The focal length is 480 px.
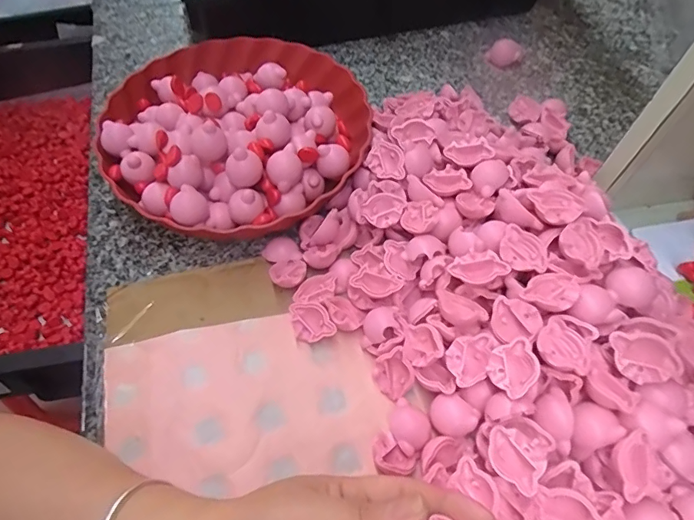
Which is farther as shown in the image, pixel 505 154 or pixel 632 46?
pixel 632 46

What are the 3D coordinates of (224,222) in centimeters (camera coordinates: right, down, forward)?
(-9.7, -3.0, 37.2)

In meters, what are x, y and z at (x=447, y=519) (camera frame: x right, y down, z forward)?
(0.043, 0.114, 0.216)

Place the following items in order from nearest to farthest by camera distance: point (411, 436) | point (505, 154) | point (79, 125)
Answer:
point (411, 436)
point (505, 154)
point (79, 125)

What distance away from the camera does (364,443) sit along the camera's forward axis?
12.54 inches

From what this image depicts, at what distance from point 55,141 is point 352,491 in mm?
748

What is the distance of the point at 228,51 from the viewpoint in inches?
18.59

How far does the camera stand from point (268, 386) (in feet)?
1.096

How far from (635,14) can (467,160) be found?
0.409 metres

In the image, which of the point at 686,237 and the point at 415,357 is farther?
the point at 686,237

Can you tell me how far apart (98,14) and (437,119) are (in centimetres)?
42.4

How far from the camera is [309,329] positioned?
35.1 cm

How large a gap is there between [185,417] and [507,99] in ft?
1.458

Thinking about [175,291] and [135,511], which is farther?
[175,291]

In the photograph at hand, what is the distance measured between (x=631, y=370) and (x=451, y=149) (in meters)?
0.197

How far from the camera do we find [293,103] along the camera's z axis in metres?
0.419

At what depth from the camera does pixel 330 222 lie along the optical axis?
1.265 feet

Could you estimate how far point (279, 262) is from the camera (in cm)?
38.0

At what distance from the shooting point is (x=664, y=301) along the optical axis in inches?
13.66

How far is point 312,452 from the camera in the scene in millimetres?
313

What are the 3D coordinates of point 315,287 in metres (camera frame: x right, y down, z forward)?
(-0.025, 0.022, 0.368)

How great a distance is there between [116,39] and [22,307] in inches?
14.27

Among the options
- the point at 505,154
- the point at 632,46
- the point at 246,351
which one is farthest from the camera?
the point at 632,46
